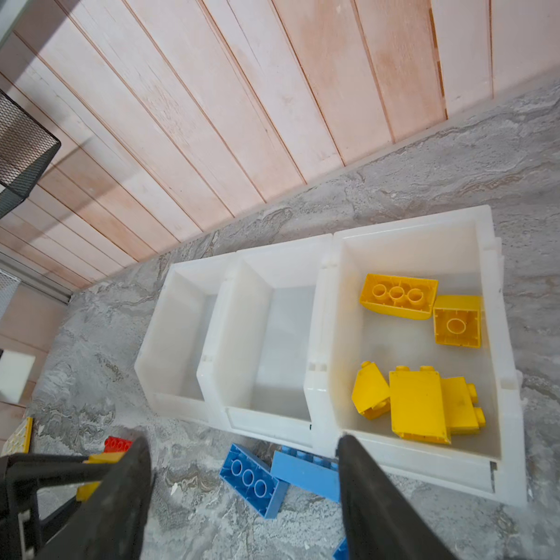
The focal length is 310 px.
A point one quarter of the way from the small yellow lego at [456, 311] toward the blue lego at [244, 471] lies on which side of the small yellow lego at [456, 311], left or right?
Left
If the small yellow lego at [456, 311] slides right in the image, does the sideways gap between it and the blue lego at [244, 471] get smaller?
No
